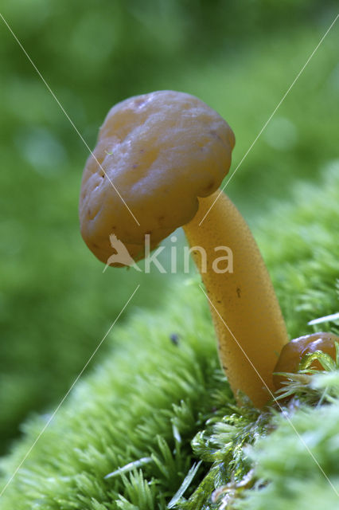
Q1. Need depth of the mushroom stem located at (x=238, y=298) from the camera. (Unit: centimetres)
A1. 9.1

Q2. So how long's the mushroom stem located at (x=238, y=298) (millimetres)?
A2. 26

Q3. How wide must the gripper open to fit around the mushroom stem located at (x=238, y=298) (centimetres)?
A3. 0.8

